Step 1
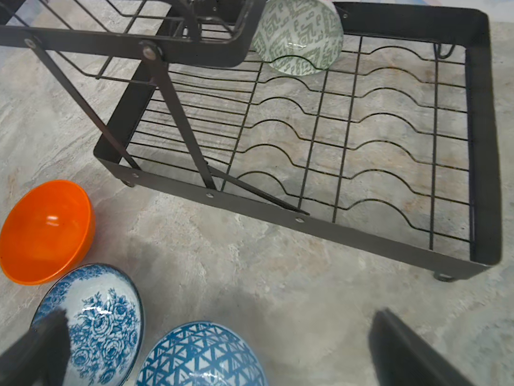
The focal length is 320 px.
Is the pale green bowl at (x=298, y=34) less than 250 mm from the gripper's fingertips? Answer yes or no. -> No
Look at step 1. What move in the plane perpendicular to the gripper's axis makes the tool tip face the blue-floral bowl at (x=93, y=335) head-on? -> 130 mm to the left; 231 mm down
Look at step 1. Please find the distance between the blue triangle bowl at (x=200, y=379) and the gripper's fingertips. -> 256 mm
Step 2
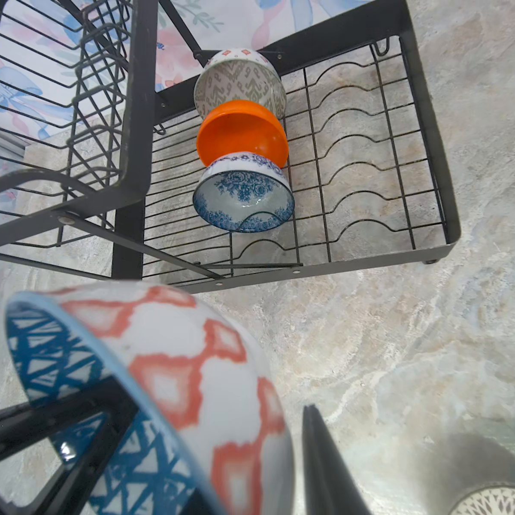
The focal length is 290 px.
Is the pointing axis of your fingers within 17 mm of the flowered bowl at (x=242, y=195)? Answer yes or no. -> No
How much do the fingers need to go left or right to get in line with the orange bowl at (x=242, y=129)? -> 33 mm to the left
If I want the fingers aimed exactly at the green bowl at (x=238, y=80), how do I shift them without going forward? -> 37 mm to the left; 110 mm up
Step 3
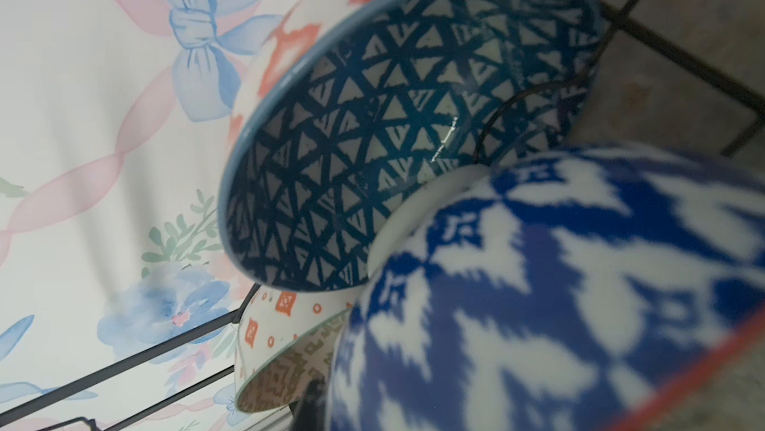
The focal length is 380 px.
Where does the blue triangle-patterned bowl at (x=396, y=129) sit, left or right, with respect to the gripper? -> Right
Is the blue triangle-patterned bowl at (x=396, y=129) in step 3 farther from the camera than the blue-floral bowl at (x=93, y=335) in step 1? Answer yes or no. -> No
